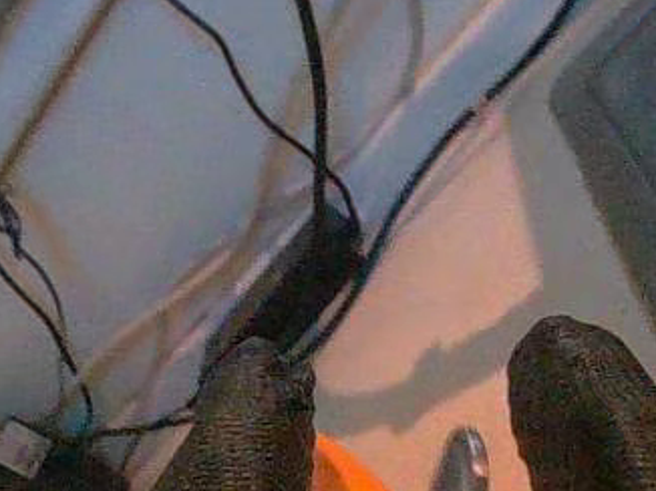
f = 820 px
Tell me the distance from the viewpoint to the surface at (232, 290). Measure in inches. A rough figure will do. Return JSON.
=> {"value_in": 20}
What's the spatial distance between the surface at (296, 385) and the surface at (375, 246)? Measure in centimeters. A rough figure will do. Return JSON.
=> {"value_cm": 36}
